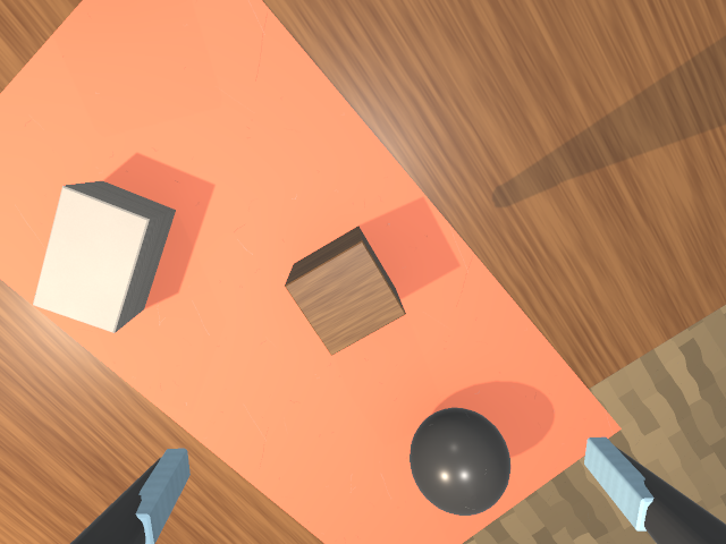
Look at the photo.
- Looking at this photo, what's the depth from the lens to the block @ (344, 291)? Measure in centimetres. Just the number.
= 21
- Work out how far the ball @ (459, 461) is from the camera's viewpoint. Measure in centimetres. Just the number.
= 23
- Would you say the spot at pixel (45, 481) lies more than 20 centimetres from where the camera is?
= yes
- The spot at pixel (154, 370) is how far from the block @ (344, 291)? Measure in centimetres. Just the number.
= 14
